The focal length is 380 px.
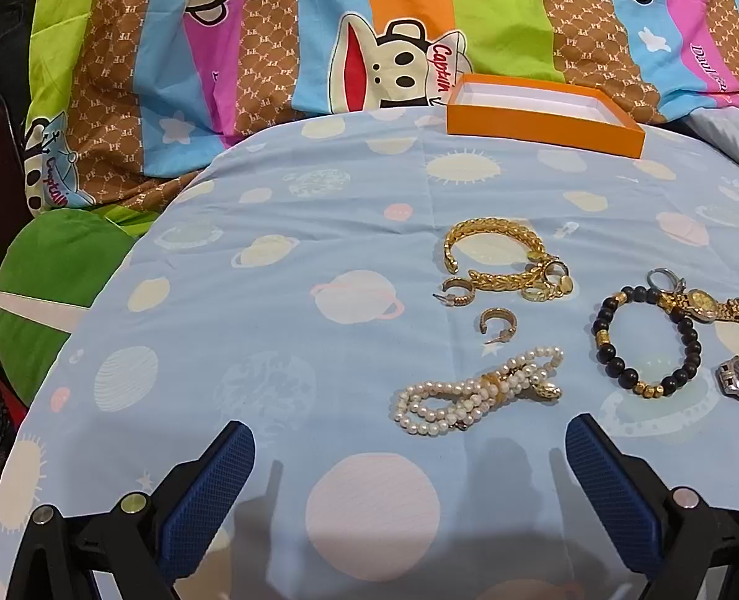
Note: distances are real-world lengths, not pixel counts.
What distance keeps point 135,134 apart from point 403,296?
532 mm

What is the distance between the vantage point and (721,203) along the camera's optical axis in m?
0.226

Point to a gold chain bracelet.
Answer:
[503,263]

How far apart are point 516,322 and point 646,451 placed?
0.083 m

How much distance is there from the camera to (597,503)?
3.07 inches

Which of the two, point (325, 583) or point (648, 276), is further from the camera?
point (648, 276)

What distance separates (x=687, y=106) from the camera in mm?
358

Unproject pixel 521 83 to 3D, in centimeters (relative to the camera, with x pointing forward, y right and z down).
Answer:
(44.7, 20.8, -31.0)

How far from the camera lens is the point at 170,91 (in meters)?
0.472

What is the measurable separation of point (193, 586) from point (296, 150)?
1.177ft

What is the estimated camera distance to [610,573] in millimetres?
82

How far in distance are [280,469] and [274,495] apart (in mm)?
11

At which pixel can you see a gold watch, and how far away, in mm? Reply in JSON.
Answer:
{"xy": [710, 303], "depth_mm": 148}

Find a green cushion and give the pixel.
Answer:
(53,279)

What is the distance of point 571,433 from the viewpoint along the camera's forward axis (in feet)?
0.329

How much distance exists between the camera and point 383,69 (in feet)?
1.504

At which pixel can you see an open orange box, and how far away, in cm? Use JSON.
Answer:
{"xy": [544, 117], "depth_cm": 30.9}

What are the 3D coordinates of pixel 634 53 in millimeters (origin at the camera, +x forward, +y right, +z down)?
(404, 411, -405)

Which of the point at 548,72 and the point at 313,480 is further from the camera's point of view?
the point at 548,72

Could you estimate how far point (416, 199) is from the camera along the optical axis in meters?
0.263

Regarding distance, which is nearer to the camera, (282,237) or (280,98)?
(282,237)

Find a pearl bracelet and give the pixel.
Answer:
[473,395]

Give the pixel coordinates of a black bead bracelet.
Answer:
(649, 344)
